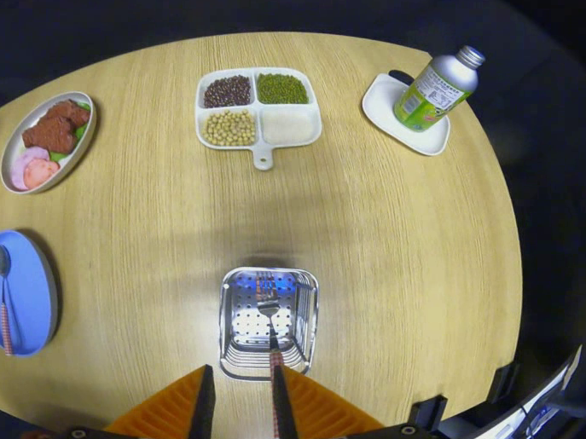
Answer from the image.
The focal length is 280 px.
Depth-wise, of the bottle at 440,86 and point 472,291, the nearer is the bottle at 440,86.
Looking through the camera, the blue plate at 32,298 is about two hundred forty-two millimetres away.
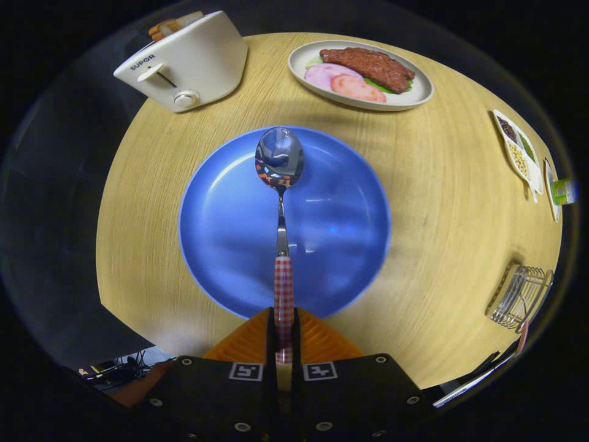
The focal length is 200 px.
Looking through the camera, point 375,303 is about one hundred eighty-three millimetres away.
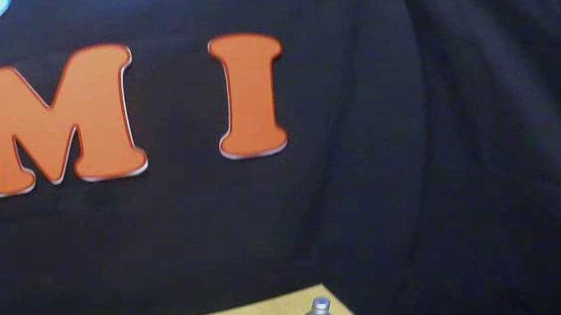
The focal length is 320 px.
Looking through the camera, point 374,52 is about seven hundred forty-two millimetres away.
